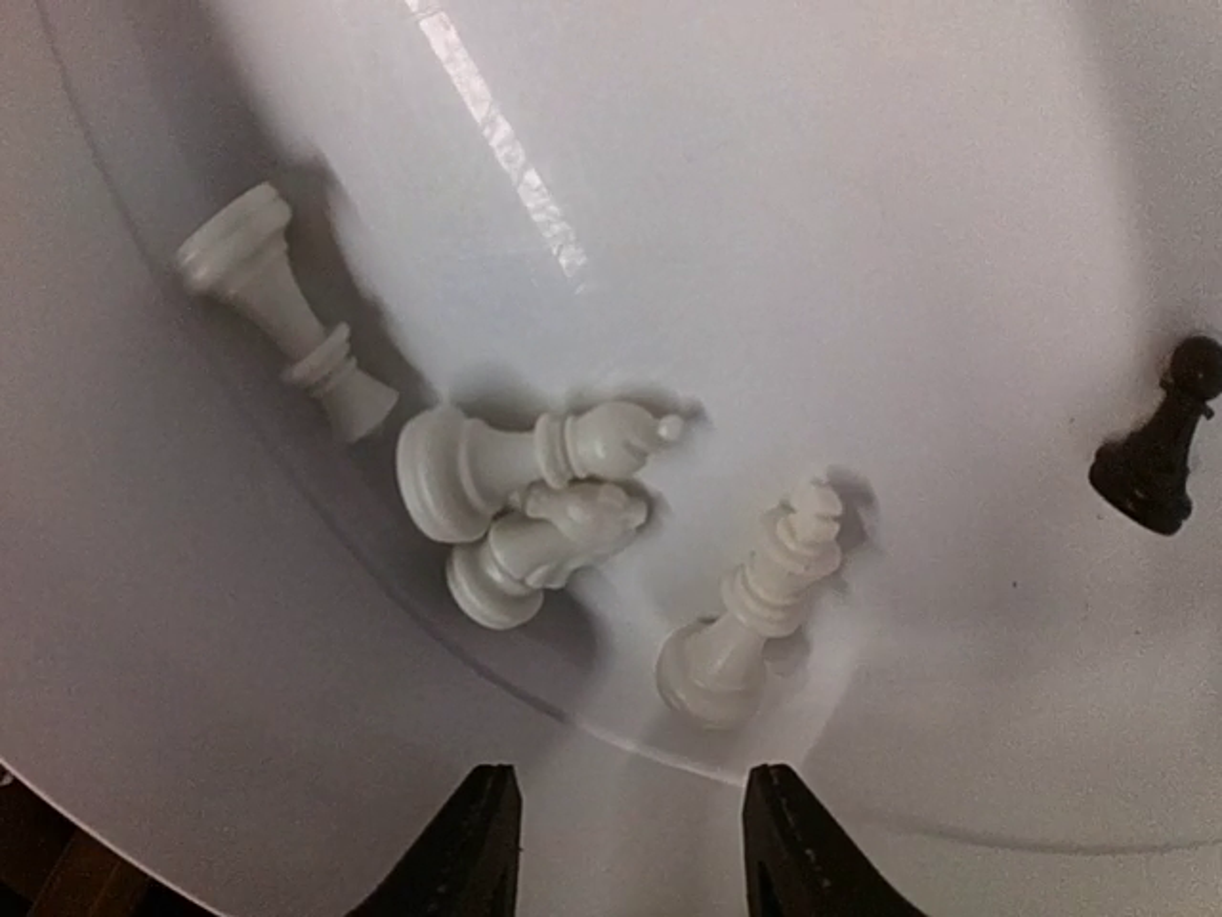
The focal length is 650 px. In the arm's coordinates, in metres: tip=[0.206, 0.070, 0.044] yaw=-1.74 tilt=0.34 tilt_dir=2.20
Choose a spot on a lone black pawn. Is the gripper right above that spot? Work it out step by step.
Lone black pawn: at (1158, 461)
Going straight down, the gripper lands at: (658, 693)
Offset right in the image ≈ 0.063 m
Offset up in the image ≈ 0.058 m
Image right, in the arm's axes = (cos(yaw), sin(yaw)) = (cos(-1.74), sin(-1.74)) = (-0.168, -0.986)
Image up, in the arm's axes = (-sin(yaw), cos(yaw)) = (0.986, -0.168)
Move = offset right · image right + offset up · image up = 0.063 · (-0.168, -0.986) + 0.058 · (0.986, -0.168) = (0.047, -0.072) m
Goal = tip + move = (0.206, 0.070) + (0.047, -0.072) = (0.253, -0.002) m
Distance to move = √(0.047² + (-0.072)²) = 0.086 m
Lined up (within 0.02 m)? 0.086 ≥ 0.02, so no
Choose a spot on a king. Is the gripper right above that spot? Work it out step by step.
King: at (753, 600)
Going straight down, the gripper lands at: (658, 693)
Offset right in the image ≈ 0.013 m
Offset up in the image ≈ 0.023 m
Image right, in the arm's axes = (cos(yaw), sin(yaw)) = (cos(-1.74), sin(-1.74)) = (-0.168, -0.986)
Image up, in the arm's axes = (-sin(yaw), cos(yaw)) = (0.986, -0.168)
Move = offset right · image right + offset up · image up = 0.013 · (-0.168, -0.986) + 0.023 · (0.986, -0.168) = (0.020, -0.017) m
Goal = tip + move = (0.206, 0.070) + (0.020, -0.017) = (0.226, 0.053) m
Distance to move = √(0.020² + (-0.017)²) = 0.026 m
Lined up (within 0.02 m)? 0.026 ≥ 0.02, so no
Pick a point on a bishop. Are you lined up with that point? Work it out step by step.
Bishop: at (514, 461)
Going straight down, the gripper lands at: (658, 693)
Offset right in the image ≈ -0.023 m
Offset up in the image ≈ 0.043 m
Image right, in the arm's axes = (cos(yaw), sin(yaw)) = (cos(-1.74), sin(-1.74)) = (-0.168, -0.986)
Image up, in the arm's axes = (-sin(yaw), cos(yaw)) = (0.986, -0.168)
Move = offset right · image right + offset up · image up = -0.023 · (-0.168, -0.986) + 0.043 · (0.986, -0.168) = (0.046, 0.015) m
Goal = tip + move = (0.206, 0.070) + (0.046, 0.015) = (0.252, 0.085) m
Distance to move = √(0.046² + 0.015²) = 0.048 m
Lined up (within 0.02 m)? 0.048 ≥ 0.02, so no
